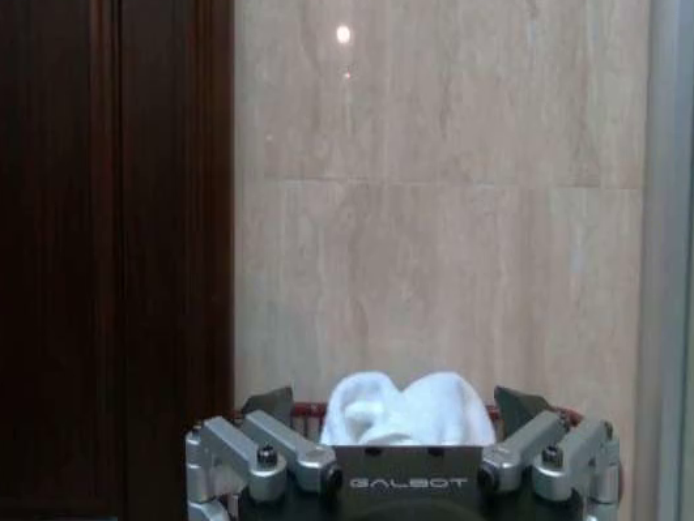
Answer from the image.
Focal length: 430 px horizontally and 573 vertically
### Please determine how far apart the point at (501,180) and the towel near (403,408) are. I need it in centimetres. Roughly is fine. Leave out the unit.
25

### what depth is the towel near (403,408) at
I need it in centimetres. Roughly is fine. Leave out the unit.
41

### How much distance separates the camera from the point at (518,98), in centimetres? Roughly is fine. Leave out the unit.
51

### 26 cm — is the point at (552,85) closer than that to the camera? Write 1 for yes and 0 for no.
0

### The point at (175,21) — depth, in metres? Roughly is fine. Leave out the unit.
0.61

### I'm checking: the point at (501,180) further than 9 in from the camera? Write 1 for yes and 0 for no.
1

